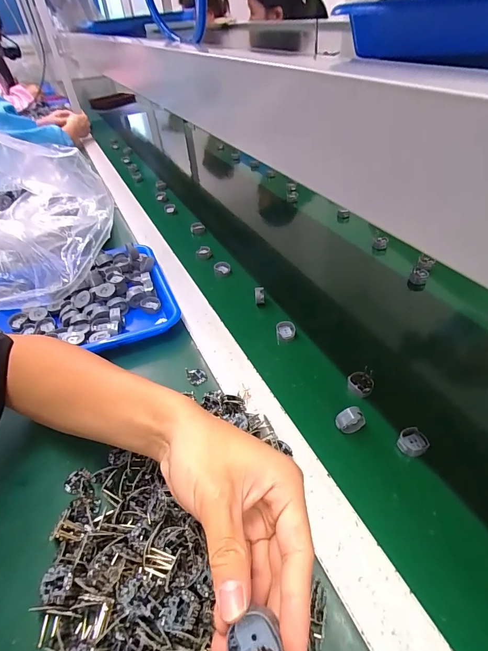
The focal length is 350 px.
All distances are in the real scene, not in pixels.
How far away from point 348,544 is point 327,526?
0.067 feet

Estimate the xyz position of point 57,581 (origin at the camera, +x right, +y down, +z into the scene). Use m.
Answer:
(-0.138, 0.190, 0.255)

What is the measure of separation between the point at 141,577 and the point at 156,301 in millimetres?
360

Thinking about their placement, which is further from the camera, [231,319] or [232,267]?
[232,267]

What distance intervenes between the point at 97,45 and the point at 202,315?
1.276 m

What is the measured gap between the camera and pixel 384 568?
10.45 inches

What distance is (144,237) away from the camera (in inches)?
27.35

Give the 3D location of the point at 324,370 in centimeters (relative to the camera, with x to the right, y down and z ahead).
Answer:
(10.1, 5.7, 43.0)

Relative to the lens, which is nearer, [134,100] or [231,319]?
[231,319]

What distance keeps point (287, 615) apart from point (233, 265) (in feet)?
1.736

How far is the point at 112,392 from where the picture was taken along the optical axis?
0.919 feet

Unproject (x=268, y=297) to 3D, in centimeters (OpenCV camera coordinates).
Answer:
(3.9, -4.3, 54.9)

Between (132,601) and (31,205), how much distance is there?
64.6 cm

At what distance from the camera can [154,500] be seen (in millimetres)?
284

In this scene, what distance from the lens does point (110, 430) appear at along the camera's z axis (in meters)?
0.280

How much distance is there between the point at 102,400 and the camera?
28.0cm

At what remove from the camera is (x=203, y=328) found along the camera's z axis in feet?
1.628

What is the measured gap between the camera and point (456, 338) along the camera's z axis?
96.8 centimetres

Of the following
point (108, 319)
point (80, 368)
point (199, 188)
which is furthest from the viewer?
point (199, 188)

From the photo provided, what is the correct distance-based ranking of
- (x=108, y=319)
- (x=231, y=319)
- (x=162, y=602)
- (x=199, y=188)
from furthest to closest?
(x=199, y=188), (x=231, y=319), (x=108, y=319), (x=162, y=602)

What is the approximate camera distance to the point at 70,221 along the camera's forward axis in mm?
588

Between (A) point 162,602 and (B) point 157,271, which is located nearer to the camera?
(A) point 162,602

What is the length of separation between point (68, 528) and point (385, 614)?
25.8 cm
